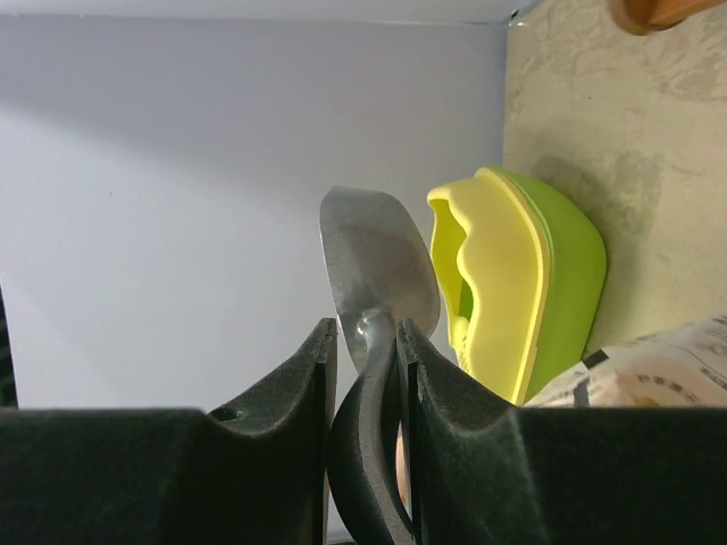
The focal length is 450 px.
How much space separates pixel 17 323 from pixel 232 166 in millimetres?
502

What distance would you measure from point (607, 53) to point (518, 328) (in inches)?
12.44

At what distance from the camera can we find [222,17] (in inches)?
29.15

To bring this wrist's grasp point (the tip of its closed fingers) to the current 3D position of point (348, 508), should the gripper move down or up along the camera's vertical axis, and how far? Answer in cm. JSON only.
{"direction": "down", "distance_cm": 3.3}

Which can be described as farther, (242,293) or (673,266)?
(242,293)

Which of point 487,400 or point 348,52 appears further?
point 348,52

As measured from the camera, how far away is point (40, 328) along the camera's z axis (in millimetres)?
829

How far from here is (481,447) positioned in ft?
0.15

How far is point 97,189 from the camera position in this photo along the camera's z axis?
0.79m

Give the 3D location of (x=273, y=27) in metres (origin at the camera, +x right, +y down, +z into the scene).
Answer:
(-0.167, -0.427, 0.753)

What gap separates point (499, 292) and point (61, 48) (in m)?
0.81

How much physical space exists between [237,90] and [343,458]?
796 millimetres

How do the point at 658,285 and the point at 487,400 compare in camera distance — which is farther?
the point at 658,285

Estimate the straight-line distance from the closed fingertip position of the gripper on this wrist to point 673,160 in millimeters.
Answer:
385

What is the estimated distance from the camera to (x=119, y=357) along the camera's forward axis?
85.4 centimetres

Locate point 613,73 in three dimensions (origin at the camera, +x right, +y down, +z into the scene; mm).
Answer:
(260, -219, 471)

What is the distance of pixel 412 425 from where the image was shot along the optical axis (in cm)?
9.9

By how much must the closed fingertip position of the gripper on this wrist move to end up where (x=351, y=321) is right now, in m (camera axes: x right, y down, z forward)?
(-0.006, 0.000, 0.012)

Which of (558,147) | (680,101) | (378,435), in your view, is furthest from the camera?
(558,147)

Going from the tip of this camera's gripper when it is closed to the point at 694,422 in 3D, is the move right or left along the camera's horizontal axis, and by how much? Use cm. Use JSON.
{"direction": "right", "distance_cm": 2.6}

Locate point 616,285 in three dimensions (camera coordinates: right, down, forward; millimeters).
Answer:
(268, 8, 483)

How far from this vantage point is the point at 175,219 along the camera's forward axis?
80.7cm

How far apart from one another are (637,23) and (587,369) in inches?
6.98

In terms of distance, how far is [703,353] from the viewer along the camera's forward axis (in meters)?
0.21

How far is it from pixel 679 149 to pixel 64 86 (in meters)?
0.89

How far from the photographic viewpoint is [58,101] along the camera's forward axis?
75.0 centimetres

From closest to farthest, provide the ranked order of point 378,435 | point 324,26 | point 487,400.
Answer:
point 487,400 < point 378,435 < point 324,26
